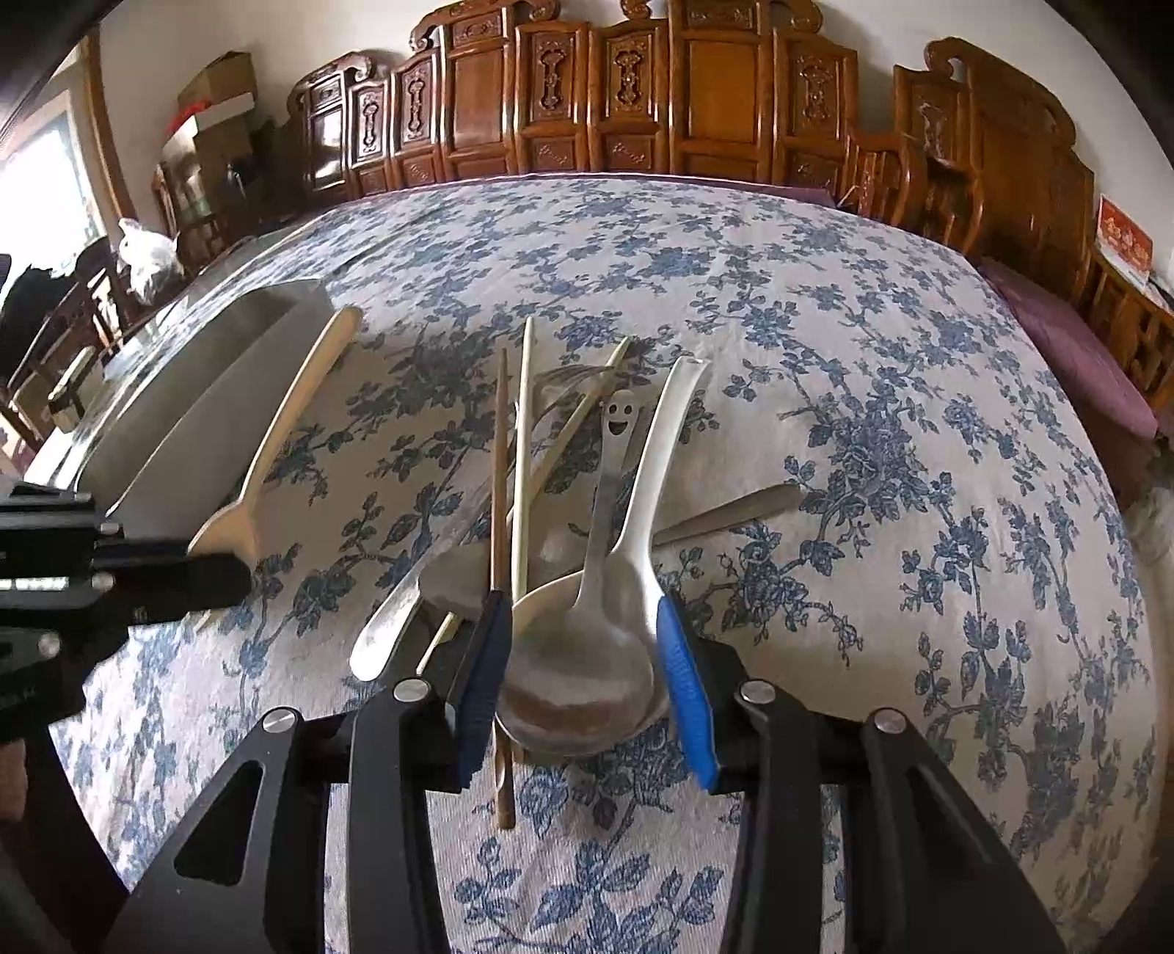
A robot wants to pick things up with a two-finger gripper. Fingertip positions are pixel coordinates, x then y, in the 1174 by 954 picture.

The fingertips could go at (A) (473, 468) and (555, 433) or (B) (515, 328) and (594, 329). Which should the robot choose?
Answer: A

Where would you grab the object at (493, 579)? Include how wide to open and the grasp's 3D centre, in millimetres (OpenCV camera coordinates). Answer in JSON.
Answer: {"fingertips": [[471, 426], [563, 425]], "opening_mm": 42, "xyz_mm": [-30, -31, 198]}

